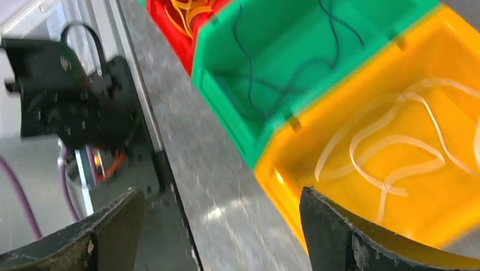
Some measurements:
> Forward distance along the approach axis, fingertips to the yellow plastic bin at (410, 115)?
Still 11.6 cm.
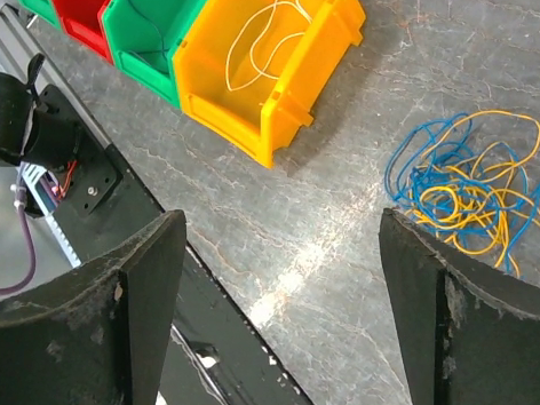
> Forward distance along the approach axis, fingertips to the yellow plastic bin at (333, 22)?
Still 24.5 cm.
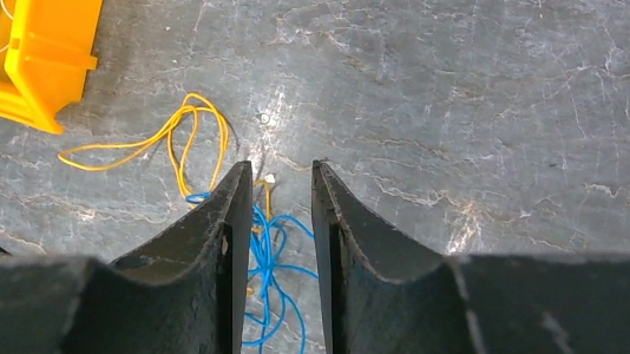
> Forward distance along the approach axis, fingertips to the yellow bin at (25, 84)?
Still 12.4 cm.
